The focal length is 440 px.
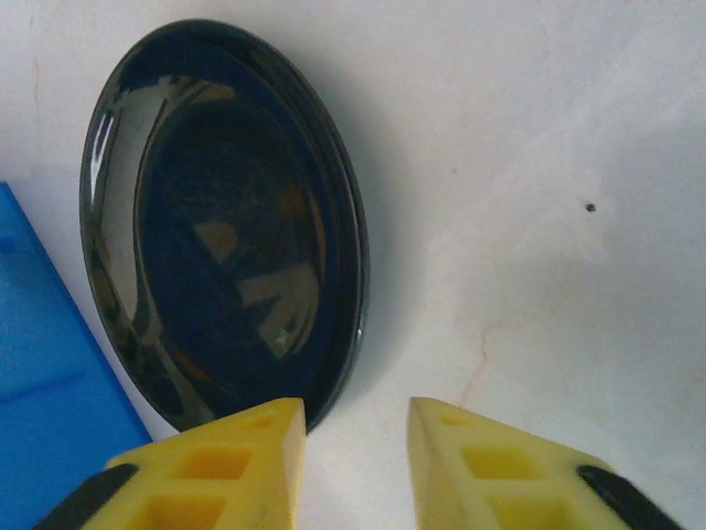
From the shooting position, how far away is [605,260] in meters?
0.098

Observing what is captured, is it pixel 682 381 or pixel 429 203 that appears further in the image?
pixel 429 203

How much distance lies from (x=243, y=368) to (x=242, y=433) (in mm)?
90

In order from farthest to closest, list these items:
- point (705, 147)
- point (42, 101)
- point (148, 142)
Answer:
point (42, 101), point (148, 142), point (705, 147)

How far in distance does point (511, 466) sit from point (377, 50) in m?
0.108

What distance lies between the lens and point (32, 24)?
229 mm

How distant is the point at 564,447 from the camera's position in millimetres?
69

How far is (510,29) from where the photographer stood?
4.00 inches

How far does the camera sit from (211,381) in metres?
0.170

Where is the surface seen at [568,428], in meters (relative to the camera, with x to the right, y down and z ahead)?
(0.055, 0.041, 0.108)

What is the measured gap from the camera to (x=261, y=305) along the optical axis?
151mm

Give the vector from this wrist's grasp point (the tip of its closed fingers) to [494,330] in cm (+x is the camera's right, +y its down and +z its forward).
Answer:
(3.7, -1.6, 2.1)

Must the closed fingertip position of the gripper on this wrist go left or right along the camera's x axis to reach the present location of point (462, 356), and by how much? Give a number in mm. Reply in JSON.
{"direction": "right", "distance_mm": 30}

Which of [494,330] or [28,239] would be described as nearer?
[494,330]

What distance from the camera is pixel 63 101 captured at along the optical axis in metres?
0.224

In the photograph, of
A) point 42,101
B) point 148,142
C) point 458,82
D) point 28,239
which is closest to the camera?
point 458,82

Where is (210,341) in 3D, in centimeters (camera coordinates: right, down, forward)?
(-5.5, 3.0, 17.0)

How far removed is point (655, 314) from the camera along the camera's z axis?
9.4 cm

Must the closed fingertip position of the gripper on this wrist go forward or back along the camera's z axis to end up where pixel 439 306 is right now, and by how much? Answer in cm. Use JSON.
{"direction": "forward", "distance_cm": 2.9}

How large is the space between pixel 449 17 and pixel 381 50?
20mm

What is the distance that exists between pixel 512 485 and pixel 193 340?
0.144 metres

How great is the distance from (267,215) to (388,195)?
0.139ft

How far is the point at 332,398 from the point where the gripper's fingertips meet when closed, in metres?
0.036

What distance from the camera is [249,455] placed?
69 mm

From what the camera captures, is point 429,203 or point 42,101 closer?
point 429,203

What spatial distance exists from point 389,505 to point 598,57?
0.462 feet

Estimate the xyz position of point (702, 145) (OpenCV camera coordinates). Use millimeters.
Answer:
(70, -24, 85)
